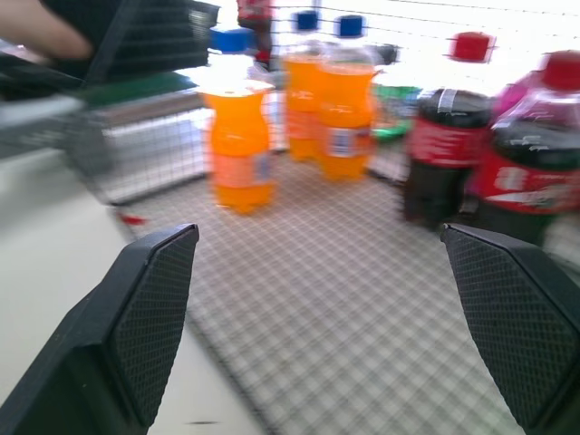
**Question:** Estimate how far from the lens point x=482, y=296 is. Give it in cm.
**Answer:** 8.1cm

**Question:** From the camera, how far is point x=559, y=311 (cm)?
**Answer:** 6.0cm

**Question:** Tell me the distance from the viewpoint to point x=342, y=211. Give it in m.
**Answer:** 0.352m

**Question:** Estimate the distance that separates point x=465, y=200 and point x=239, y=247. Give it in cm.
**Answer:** 19.8cm

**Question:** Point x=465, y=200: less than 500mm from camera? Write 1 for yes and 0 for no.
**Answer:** 1

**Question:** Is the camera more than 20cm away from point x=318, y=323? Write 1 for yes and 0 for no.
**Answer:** 1

